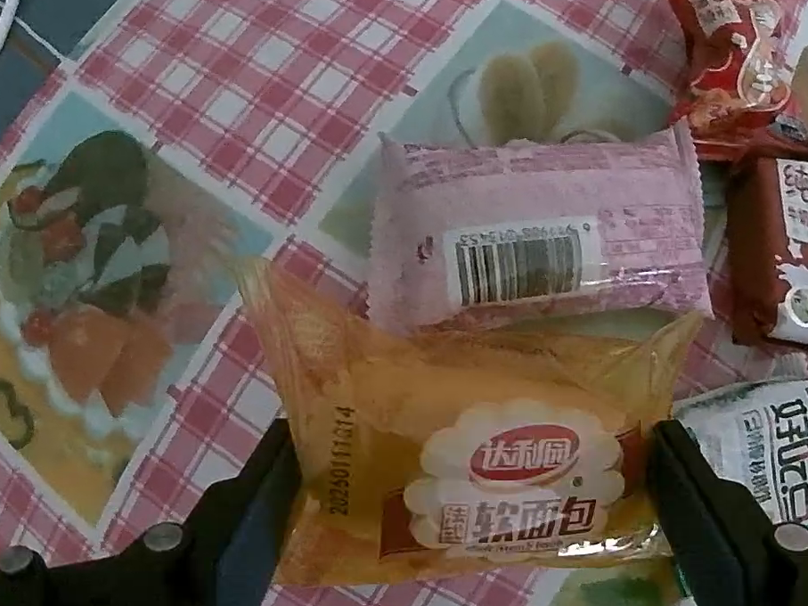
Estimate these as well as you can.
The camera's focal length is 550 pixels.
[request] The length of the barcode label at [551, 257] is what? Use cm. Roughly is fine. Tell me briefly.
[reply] Probably 4 centimeters.
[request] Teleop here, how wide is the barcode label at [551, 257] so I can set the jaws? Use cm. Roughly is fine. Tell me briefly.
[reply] 2 centimeters wide.
